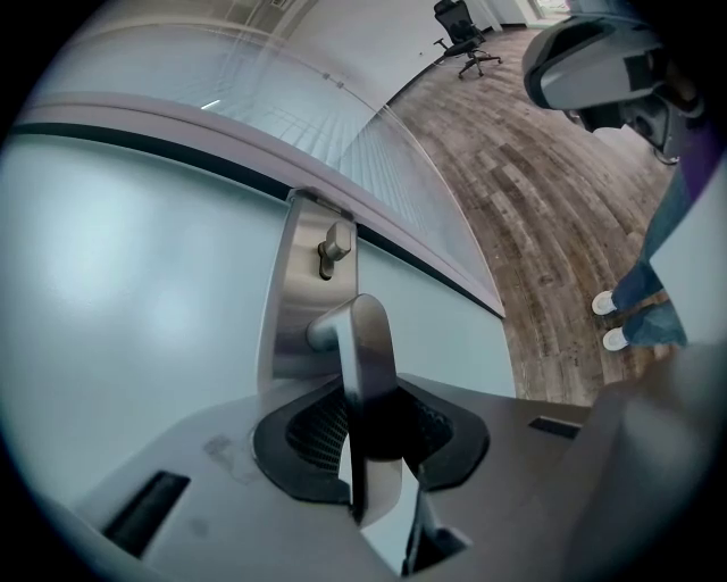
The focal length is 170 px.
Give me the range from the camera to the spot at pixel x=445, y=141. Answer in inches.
Depth: 51.6in.
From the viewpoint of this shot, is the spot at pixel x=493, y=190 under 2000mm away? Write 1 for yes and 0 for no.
1
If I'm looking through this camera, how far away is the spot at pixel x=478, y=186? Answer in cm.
About 100.3cm from the camera.
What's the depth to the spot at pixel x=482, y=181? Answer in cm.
98.7cm.
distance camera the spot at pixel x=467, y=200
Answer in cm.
106.1cm or so.
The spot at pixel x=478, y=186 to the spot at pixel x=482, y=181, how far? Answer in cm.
They're about 5.7cm apart.
